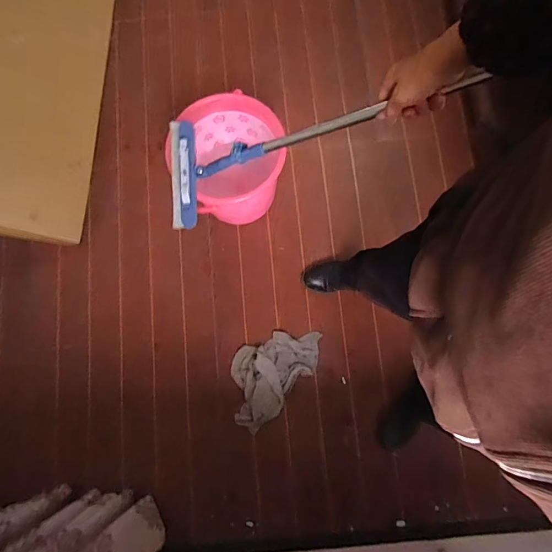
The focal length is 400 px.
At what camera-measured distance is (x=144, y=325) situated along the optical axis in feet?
4.492

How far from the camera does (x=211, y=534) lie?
1.134 meters

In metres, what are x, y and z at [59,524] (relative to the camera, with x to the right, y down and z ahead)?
(-0.499, 0.573, 0.932)

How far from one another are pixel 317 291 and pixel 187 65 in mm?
1055

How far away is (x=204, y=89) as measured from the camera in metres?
1.640

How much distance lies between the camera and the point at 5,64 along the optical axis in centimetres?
130.1

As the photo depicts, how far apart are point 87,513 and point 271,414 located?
20.71 inches

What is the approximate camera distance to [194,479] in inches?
49.48

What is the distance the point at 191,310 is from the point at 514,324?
1.218 meters

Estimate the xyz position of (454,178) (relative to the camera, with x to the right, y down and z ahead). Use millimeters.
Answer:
(565, -310, 1281)

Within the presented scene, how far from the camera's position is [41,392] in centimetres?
145.8

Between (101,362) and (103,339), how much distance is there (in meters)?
0.085

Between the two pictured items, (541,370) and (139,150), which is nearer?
(541,370)

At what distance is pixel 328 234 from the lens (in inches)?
52.98

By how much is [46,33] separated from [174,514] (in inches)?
62.98

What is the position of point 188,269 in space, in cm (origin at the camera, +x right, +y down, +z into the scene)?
(-29.1, -2.3, 133.7)

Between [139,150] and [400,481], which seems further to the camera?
[139,150]

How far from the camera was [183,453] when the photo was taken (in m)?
1.296

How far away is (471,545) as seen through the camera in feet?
3.300

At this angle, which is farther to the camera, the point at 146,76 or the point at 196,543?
the point at 146,76

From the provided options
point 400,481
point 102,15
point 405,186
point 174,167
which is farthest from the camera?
point 102,15

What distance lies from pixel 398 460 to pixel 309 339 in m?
0.443

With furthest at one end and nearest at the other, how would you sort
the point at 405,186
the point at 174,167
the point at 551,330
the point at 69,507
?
1. the point at 405,186
2. the point at 69,507
3. the point at 174,167
4. the point at 551,330
